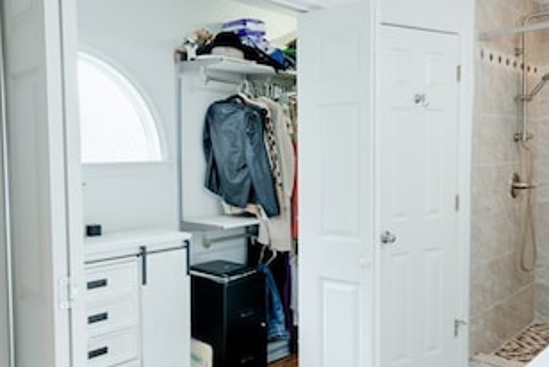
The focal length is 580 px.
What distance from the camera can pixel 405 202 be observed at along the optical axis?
309 centimetres

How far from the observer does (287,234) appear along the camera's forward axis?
12.1 ft

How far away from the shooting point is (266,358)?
349 centimetres

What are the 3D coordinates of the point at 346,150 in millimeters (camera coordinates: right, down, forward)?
(307, -131, 2480)

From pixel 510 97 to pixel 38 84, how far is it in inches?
129

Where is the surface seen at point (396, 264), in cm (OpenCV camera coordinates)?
(65, 44, 306)

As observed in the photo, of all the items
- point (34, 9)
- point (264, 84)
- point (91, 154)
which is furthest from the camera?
point (264, 84)

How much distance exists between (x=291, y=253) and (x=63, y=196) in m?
2.53

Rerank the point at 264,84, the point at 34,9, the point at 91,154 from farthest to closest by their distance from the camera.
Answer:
the point at 264,84
the point at 91,154
the point at 34,9

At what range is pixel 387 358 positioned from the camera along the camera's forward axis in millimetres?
3016

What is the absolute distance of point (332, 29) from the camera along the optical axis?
2.54 metres

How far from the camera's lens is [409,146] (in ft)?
10.2

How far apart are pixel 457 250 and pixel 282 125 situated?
133 centimetres

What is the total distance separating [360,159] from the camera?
2417 millimetres

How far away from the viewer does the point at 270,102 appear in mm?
3803

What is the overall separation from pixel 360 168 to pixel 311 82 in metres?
0.47

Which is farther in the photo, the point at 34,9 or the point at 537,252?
the point at 537,252

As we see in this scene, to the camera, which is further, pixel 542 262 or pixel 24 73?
pixel 542 262

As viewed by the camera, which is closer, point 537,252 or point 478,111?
point 478,111

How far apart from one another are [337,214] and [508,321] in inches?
80.5

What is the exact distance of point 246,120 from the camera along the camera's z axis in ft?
12.1

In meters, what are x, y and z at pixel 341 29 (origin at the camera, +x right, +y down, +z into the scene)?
(0.28, -0.63, 2.50)

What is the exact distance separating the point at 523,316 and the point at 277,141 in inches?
84.5
